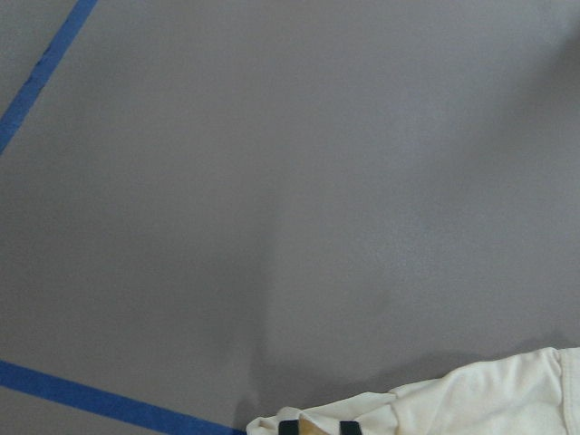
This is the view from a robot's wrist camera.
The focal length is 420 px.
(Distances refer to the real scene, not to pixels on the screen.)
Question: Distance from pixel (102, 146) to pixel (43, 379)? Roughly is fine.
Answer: 12 cm

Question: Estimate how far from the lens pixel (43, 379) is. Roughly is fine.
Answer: 19 cm

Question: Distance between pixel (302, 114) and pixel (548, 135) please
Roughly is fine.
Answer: 19 cm

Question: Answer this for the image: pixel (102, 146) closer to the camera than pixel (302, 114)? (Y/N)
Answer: Y

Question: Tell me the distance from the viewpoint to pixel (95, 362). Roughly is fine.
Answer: 20 cm

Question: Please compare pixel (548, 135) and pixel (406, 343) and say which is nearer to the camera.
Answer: pixel (406, 343)

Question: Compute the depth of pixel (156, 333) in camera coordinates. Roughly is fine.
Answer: 21 cm

